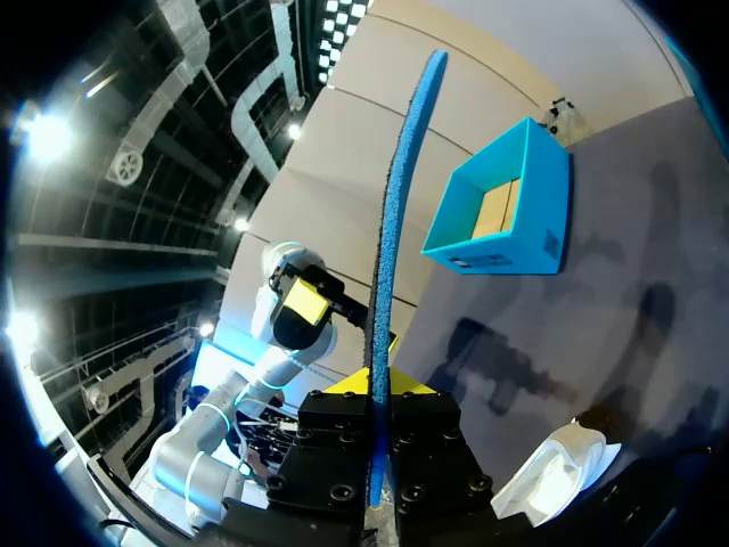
Given the spot at 227,135 and the spot at 488,217, return the one closer to the camera. -> Should be the spot at 488,217.
Which is farther out, the spot at 508,409 or the spot at 252,143? -> The spot at 252,143, it's more distant.
How far from the camera would you say the spot at 559,247 is? -> About 34.3 cm from the camera.
Depth to the spot at 550,447, please. -> That's 14.4 cm.
Camera distance of the spot at 363,141? -> It's roughly 172.2 cm from the lens.
